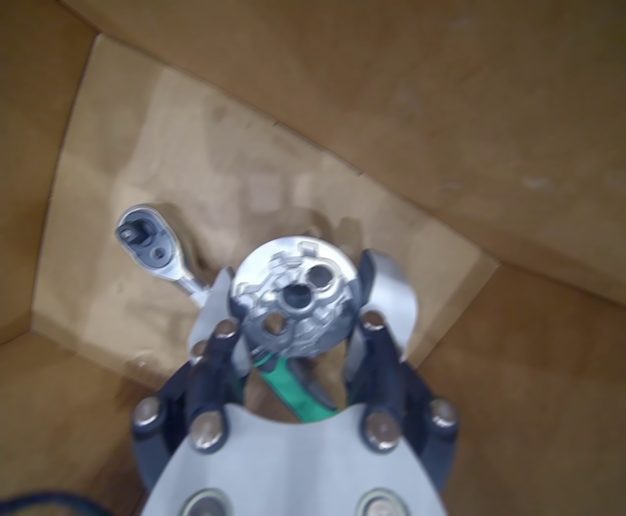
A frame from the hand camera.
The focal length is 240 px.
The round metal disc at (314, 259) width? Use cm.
5.2 cm
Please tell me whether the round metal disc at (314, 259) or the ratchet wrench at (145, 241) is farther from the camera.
the ratchet wrench
